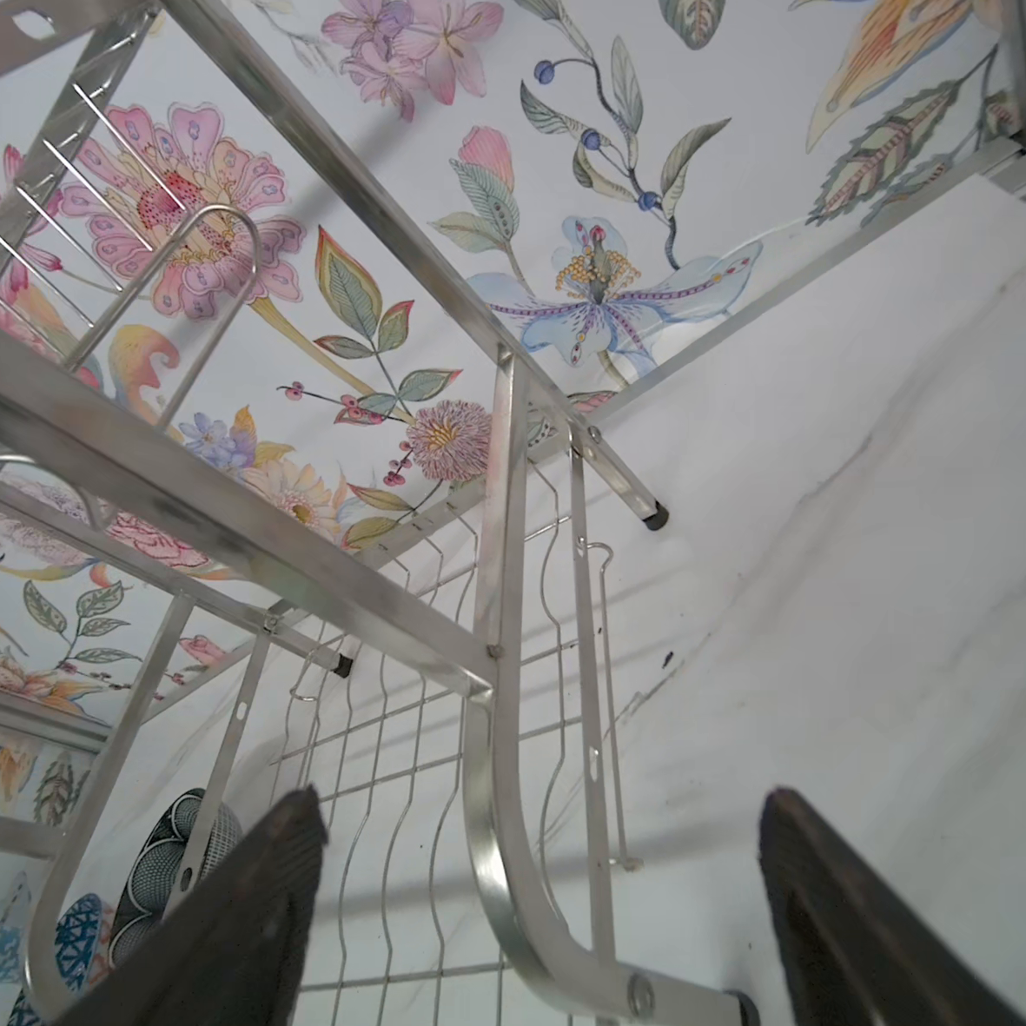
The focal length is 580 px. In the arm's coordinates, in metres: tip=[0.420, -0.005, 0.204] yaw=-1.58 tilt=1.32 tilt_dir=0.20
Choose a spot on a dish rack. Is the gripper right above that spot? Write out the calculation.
Dish rack: pixel (95, 434)
Spot straight below the gripper: (867, 967)
Error right in the image ~ -0.042 m
Error up in the image ~ 0.053 m
Image right, in the arm's axes = (cos(yaw), sin(yaw)) = (cos(-1.58), sin(-1.58)) = (-0.009, -1.000)
Image up, in the arm's axes = (-sin(yaw), cos(yaw)) = (1.000, -0.009)
Move = error right * image right + error up * image up = -0.042 * (-0.009, -1.000) + 0.053 * (1.000, -0.009) = (0.053, 0.042) m
New position = tip + move = (0.420, -0.005) + (0.053, 0.042) = (0.473, 0.037) m
Length of the move = sqrt(0.053**2 + 0.042**2) = 0.068 m
Lined up (within 0.02 m)? 0.068 >= 0.02, so no
